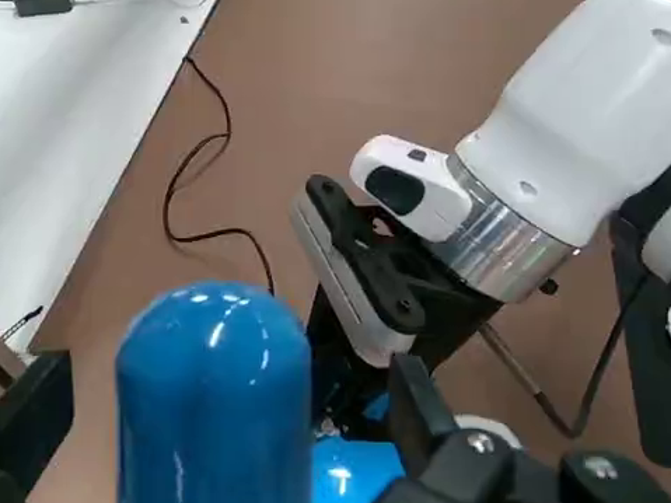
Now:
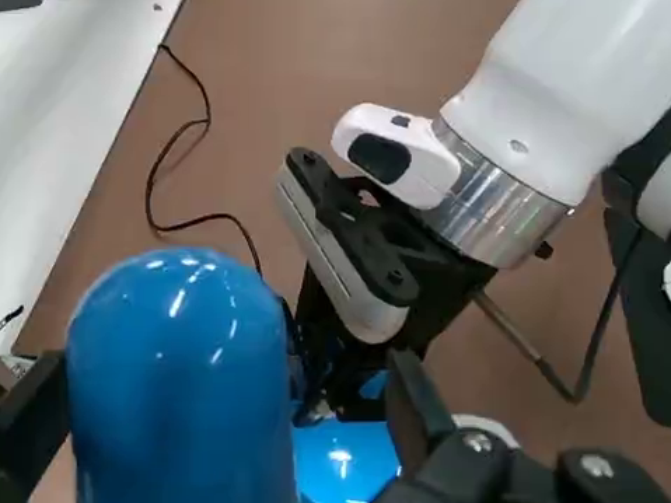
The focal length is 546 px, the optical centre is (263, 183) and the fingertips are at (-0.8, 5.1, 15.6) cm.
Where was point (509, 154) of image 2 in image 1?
[518, 195]
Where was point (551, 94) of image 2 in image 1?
[561, 140]
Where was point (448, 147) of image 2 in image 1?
[461, 184]
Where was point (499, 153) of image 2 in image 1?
[509, 193]
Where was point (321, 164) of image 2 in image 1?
[338, 192]
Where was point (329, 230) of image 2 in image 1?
[343, 256]
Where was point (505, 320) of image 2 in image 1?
[508, 352]
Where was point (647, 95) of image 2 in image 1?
[655, 146]
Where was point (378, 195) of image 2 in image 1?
[392, 225]
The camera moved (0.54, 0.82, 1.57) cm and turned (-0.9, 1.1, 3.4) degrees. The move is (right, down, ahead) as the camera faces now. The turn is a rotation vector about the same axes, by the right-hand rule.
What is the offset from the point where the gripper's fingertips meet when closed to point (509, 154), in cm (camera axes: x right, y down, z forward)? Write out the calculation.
Same point in image 1: (518, 195)
Lens distortion: small
Corrected for the turn = (518, 195) rotated by (0.9, -1.1, -3.4) degrees = (505, 172)
Shift in y = 172 − 154 = 18 px
Pixels from centre = 172 − 183 = -11 px
Depth = (focal length × move down − pixels from centre × move ahead) / shift = (546 × 0.82 − (-11) × 1.57) / 18 = (447.72 − (-17.27)) / 18 = 464.99 / 18 = 25.8 cm
Right of the camera = (x − centre x) × depth / focal length = (509 − 263) × 25.8 / 546 = 11.6 cm
Down from the camera = (y − centre y) × depth / focal length = (154 − 183) × 25.8 / 546 = -1.4 cm
Offset = (right, down, depth) − fingertips = (11.6, -1.4, 25.8) − (-0.8, 5.1, 15.6) = (12.4, -6.5, 10.2) cm
Between the fingers? no
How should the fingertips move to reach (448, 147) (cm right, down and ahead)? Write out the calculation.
Same point in image 1: (461, 184)
Lens distortion: small
Corrected for the turn = (461, 184) rotated by (0.9, -1.1, -3.4) degrees = (449, 164)
Shift in y = 164 − 147 = 17 px
Pixels from centre = 164 − 183 = -19 px
Depth = (focal length × move down − pixels from centre × move ahead) / shift = (546 × 0.82 − (-19) × 1.57) / 17 = (447.72 − (-29.83)) / 17 = 477.55 / 17 = 28.1 cm
Right of the camera = (x − centre x) × depth / focal length = (448 − 263) × 28.1 / 546 = 9.5 cm
Down from the camera = (y − centre y) × depth / focal length = (147 − 183) × 28.1 / 546 = -1.9 cm
Offset = (right, down, depth) − fingertips = (9.5, -1.9, 28.1) − (-0.8, 5.1, 15.6) = (10.3, -7.0, 12.5) cm
Between the fingers? no
